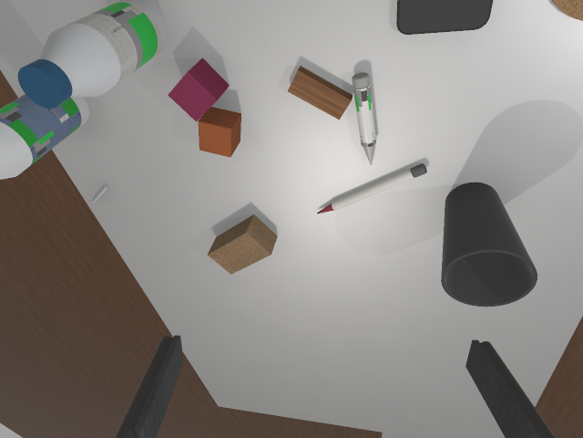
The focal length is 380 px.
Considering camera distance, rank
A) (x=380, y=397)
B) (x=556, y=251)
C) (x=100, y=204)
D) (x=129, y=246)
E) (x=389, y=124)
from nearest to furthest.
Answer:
(x=389, y=124), (x=556, y=251), (x=100, y=204), (x=129, y=246), (x=380, y=397)

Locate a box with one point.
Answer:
(242, 245)

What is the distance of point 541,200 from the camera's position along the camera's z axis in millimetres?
399

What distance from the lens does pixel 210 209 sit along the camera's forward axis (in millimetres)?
512

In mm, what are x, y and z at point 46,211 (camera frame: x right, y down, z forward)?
(-1051, -33, 1648)

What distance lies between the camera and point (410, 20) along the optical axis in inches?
12.16

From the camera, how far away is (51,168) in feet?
4.80

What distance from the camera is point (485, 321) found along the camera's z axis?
0.54 metres

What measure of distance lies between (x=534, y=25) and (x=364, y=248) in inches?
11.47

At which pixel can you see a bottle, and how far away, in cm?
[95, 53], 28.1 cm

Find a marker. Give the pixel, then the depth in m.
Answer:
(364, 113), 0.361 m

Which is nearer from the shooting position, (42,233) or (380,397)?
(380,397)

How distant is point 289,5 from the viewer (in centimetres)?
32.8

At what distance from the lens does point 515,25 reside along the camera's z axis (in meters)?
0.30

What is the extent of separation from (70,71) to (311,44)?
19.6 centimetres

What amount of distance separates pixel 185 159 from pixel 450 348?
1.601 ft

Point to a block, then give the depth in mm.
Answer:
(320, 93), 362 mm

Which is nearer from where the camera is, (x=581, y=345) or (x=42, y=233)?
(x=581, y=345)

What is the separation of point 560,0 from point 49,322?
283.5 cm

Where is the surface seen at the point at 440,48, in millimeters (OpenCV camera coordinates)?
(126, -144, 325)

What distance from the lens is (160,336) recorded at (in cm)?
219.5

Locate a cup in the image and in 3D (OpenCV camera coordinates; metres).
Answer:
(483,233), at (0.167, 0.012, 0.334)

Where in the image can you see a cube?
[199,89]
